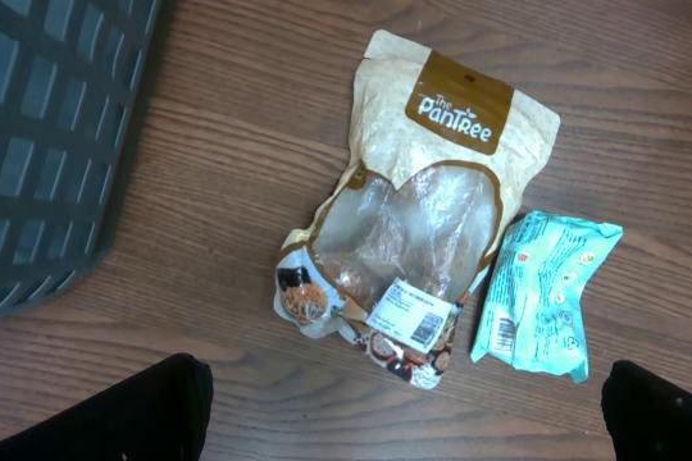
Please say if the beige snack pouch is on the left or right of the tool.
right
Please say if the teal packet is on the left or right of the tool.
right
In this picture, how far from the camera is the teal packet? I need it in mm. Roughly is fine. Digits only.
291
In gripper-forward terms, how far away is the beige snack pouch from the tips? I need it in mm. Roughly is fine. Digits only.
187
